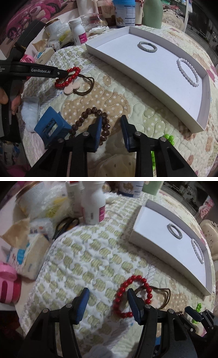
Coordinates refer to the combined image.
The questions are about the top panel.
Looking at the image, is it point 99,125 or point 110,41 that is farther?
point 110,41

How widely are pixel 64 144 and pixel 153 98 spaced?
0.15 meters

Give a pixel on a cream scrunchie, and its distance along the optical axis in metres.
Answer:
(116, 163), 0.079 metres

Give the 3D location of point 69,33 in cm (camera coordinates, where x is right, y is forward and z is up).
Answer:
(-17.5, 25.9, 27.2)

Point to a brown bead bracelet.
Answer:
(83,119)

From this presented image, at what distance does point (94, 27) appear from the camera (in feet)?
0.97

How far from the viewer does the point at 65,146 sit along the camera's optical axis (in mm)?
62

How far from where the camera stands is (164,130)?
4.25 inches

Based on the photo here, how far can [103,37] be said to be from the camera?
0.22 m

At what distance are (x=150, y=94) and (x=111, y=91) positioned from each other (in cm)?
7.3

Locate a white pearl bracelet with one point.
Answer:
[188, 72]

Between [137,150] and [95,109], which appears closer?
[137,150]

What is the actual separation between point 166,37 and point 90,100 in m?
0.44

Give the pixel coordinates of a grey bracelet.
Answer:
(147, 47)

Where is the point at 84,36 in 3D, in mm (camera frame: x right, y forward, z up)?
(-90, 236, 214)

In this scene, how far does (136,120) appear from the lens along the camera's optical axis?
0.404 ft

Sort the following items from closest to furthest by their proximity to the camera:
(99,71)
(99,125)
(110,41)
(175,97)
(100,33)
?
(99,125), (175,97), (99,71), (110,41), (100,33)

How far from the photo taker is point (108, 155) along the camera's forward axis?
0.10 meters

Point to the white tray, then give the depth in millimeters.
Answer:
(109, 41), 240 millimeters

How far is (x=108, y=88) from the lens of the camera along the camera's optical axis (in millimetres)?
156

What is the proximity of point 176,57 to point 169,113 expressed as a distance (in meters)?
0.20

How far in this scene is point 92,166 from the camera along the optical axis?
0.10 metres

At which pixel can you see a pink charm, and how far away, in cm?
(75, 85), 16.2 cm
